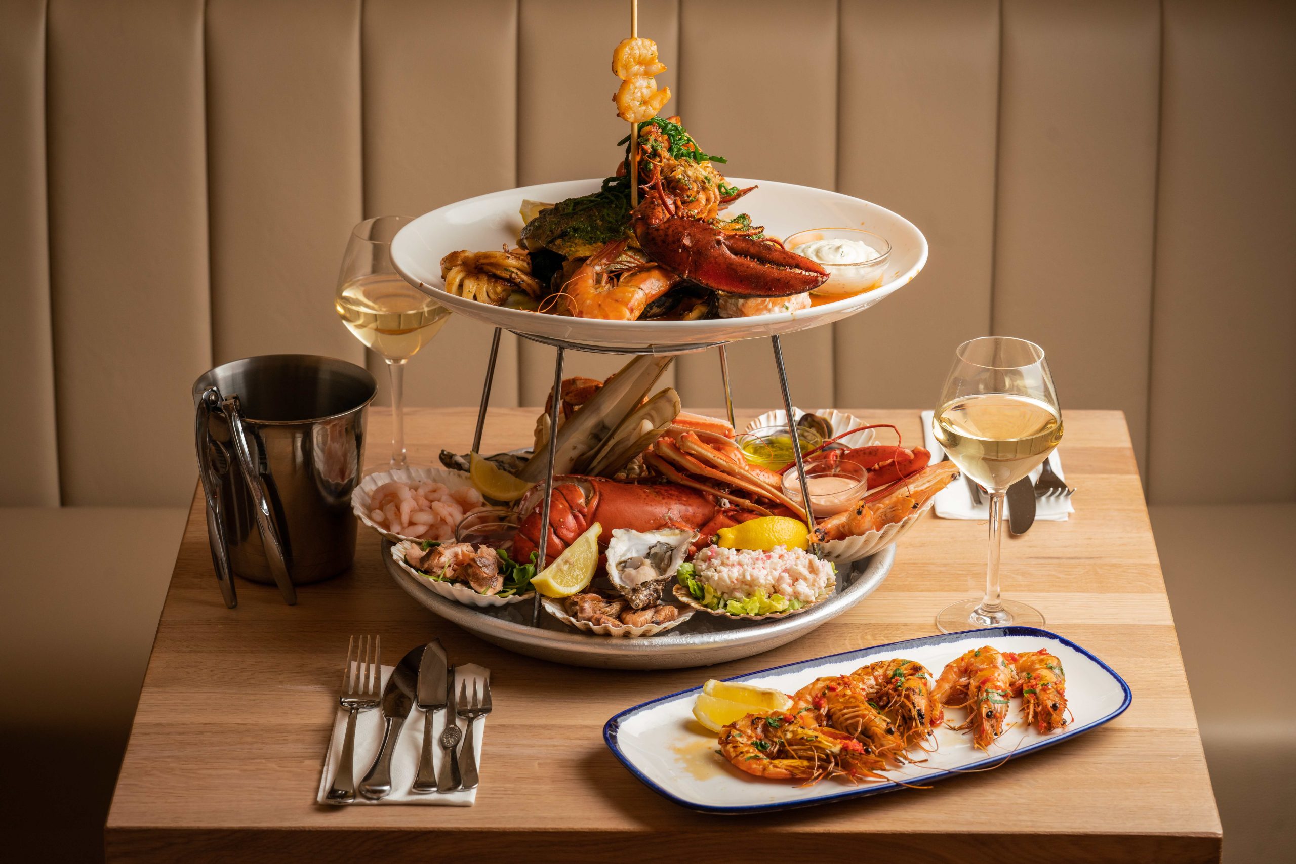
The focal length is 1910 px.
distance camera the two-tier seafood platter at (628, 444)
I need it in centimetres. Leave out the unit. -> 145
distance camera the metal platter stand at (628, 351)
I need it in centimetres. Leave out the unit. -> 128
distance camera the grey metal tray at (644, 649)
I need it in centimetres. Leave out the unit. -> 127
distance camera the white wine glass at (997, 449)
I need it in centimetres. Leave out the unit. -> 131
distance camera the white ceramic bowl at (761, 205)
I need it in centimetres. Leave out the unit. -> 152
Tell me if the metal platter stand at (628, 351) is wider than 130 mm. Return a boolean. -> true
